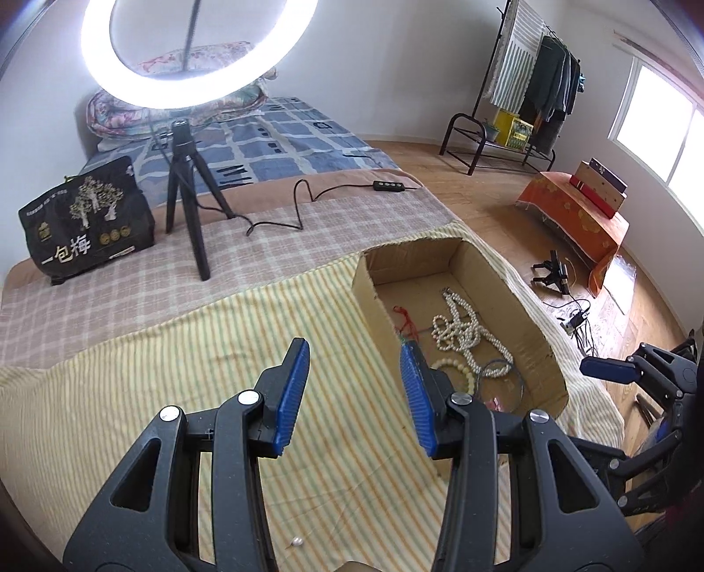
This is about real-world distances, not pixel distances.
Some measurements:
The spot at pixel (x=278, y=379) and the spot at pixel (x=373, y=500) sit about 18.9 cm from each other.
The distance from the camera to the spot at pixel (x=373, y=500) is 17.9 cm.
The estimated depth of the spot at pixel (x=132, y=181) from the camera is 26.1 cm.
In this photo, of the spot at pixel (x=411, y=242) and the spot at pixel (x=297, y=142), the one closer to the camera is the spot at pixel (x=411, y=242).
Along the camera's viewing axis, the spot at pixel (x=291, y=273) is 34.4 cm out.
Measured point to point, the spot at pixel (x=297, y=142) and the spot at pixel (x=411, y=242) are 57.3 cm apart.
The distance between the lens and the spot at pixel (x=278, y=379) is 8.9 cm.
